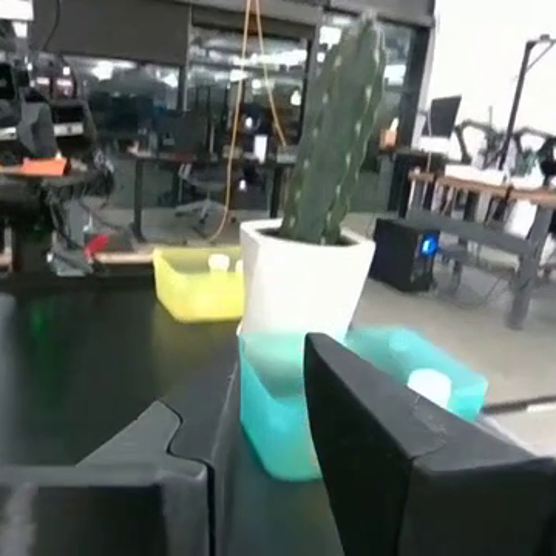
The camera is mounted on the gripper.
[INFO] the teal bin seen at (x=402, y=354) sideways correction: 5.8 in to the right
[INFO] depth to the teal bin seen at (x=402, y=354): 18.6 in
